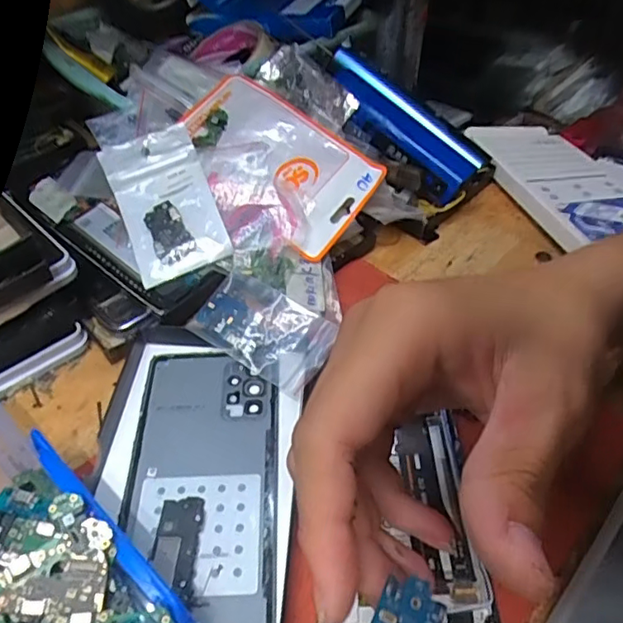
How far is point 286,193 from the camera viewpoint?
364 mm

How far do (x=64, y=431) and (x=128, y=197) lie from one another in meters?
0.15

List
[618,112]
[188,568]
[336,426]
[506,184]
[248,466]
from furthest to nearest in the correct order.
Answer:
1. [618,112]
2. [506,184]
3. [248,466]
4. [188,568]
5. [336,426]

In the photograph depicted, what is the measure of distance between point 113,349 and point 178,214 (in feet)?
0.30

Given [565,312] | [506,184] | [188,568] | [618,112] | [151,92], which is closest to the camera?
[565,312]

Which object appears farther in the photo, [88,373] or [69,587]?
[88,373]

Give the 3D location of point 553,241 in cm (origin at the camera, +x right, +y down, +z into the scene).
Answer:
(17.3, -5.0, 40.3)

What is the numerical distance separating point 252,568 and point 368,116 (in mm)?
314

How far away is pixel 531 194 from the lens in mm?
419

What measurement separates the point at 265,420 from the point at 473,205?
24.8 centimetres

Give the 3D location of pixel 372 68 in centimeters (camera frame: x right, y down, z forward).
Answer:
(4.8, -19.0, 44.0)

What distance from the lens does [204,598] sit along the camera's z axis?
246 millimetres

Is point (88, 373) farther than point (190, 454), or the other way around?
point (88, 373)

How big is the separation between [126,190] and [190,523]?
20.8 cm

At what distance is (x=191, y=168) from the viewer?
1.174 feet

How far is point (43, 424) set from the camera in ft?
1.02

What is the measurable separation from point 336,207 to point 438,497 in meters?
0.20

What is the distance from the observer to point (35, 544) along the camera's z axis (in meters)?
0.23

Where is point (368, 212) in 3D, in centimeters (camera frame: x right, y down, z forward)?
(3.9, -6.7, 38.2)

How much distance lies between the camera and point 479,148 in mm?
441

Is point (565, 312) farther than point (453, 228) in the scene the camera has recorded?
No

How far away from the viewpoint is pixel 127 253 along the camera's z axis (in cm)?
34.9

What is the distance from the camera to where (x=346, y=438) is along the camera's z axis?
0.16 metres
